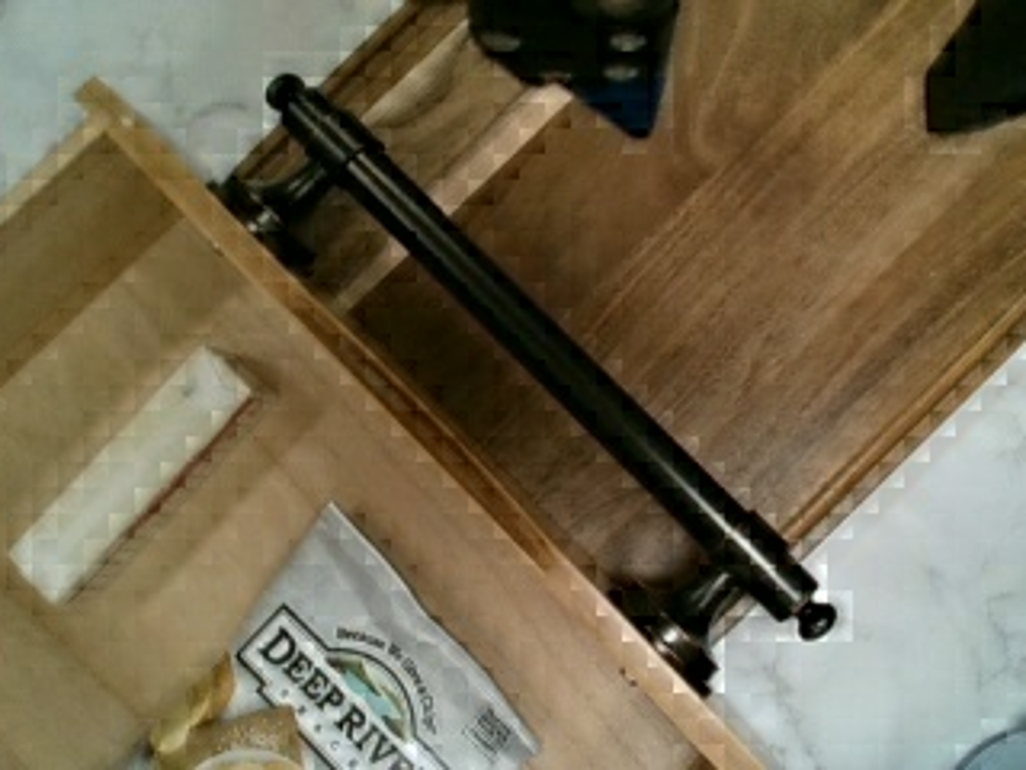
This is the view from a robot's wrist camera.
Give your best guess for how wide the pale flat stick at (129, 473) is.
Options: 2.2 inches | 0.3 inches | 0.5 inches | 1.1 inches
1.1 inches
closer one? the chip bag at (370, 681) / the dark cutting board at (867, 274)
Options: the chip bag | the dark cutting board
the chip bag
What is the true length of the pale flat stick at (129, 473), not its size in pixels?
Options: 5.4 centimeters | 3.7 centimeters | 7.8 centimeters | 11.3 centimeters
11.3 centimeters
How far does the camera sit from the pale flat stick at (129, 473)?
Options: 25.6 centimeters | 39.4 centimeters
39.4 centimeters
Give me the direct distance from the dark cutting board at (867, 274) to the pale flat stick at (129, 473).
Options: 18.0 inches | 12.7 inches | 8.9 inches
12.7 inches
